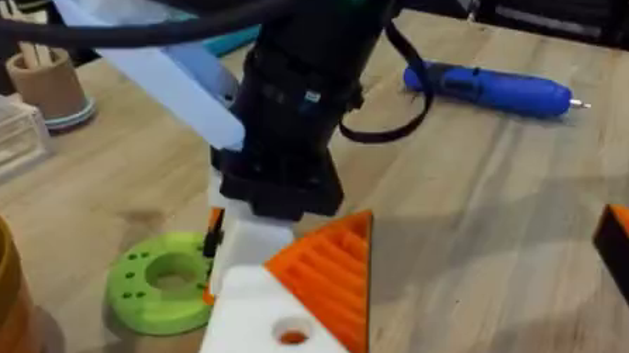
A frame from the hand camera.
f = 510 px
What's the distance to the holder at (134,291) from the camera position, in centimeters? 35.6 centimeters
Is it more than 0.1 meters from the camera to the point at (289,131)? yep
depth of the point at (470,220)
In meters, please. 0.450 meters
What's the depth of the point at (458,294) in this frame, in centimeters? 37.7 centimeters
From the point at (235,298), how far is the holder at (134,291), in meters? 0.220 meters
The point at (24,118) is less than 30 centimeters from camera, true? nope
